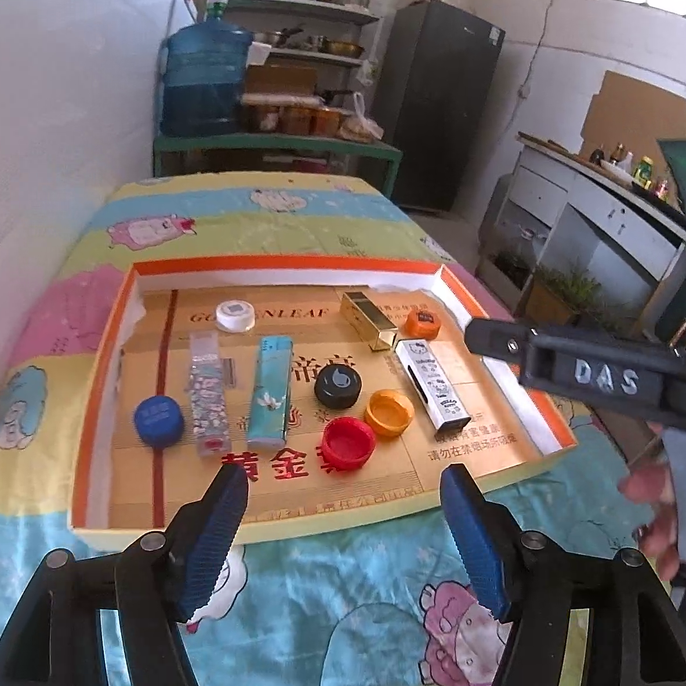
(1) Now determine: the white cap at (236, 316) or the teal lighter at (271, 399), which is farther from the camera?
Solution: the white cap
(2) Please report the distance between the lens and the gold lighter at (368, 320).
Solution: 27.0 centimeters
(3) Looking at this photo, what's the depth of the black cap at (337, 385)?
Solution: 22.5 centimeters
(4) I need the width of the red cap at (349, 443).
Solution: 3.1 centimeters
(5) Calculate the distance from the orange cap at (423, 323) to the gold lighter at (368, 320).
Solution: 5.3 centimeters
(6) In terms of depth, which comes first from the camera: the white Hello Kitty lighter at (433, 387) or the blue cap at (158, 420)?
Solution: the blue cap
